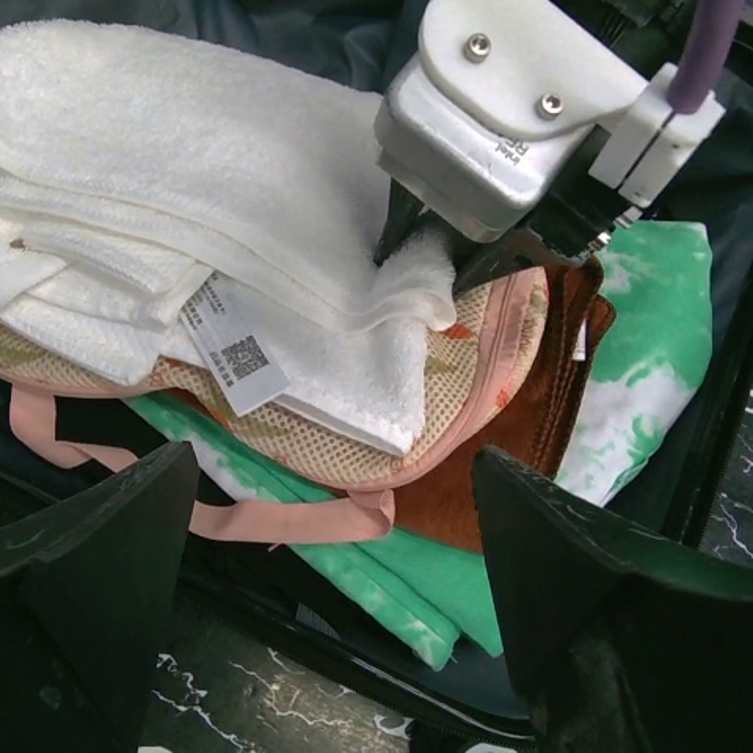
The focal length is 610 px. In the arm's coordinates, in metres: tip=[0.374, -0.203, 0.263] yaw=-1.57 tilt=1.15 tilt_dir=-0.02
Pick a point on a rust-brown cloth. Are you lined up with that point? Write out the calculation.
Rust-brown cloth: pixel (436, 509)
Where the gripper would land, going straight down: (318, 507)
Gap right in the picture ~ 0.054 m
Gap up in the picture ~ -0.001 m
Picture right, in the arm's axes = (cos(yaw), sin(yaw)) = (cos(-1.57), sin(-1.57)) = (0.001, -1.000)
Picture up, in the arm's axes = (-sin(yaw), cos(yaw)) = (1.000, 0.001)
Move = gap right * picture right + gap up * picture up = 0.054 * (0.001, -1.000) + (-0.001) * (1.000, 0.001) = (-0.001, -0.054) m
Goal = tip + move = (0.374, -0.203) + (-0.001, -0.054) = (0.373, -0.257) m
Length of the move = sqrt((-0.001)**2 + (-0.054)**2) = 0.054 m
Lined up (within 0.02 m)? 0.054 >= 0.02, so no
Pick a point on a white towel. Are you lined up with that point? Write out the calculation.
White towel: pixel (77, 165)
Where the gripper would land, going straight down: (318, 507)
Gap right in the picture ~ -0.109 m
Gap up in the picture ~ 0.140 m
Picture right, in the arm's axes = (cos(yaw), sin(yaw)) = (cos(-1.57), sin(-1.57)) = (0.001, -1.000)
Picture up, in the arm's axes = (-sin(yaw), cos(yaw)) = (1.000, 0.001)
Move = gap right * picture right + gap up * picture up = -0.109 * (0.001, -1.000) + 0.140 * (1.000, 0.001) = (0.140, 0.109) m
Goal = tip + move = (0.374, -0.203) + (0.140, 0.109) = (0.514, -0.094) m
Length of the move = sqrt(0.140**2 + 0.109**2) = 0.177 m
Lined up (within 0.02 m)? 0.177 >= 0.02, so no
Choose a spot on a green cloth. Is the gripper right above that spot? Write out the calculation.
Green cloth: pixel (425, 589)
Where the gripper would land, going straight down: (318, 507)
Gap right in the picture ~ 0.050 m
Gap up in the picture ~ -0.036 m
Picture right, in the arm's axes = (cos(yaw), sin(yaw)) = (cos(-1.57), sin(-1.57)) = (0.001, -1.000)
Picture up, in the arm's axes = (-sin(yaw), cos(yaw)) = (1.000, 0.001)
Move = gap right * picture right + gap up * picture up = 0.050 * (0.001, -1.000) + (-0.036) * (1.000, 0.001) = (-0.036, -0.050) m
Goal = tip + move = (0.374, -0.203) + (-0.036, -0.050) = (0.338, -0.253) m
Length of the move = sqrt((-0.036)**2 + (-0.050)**2) = 0.062 m
Lined up (within 0.02 m)? 0.062 >= 0.02, so no
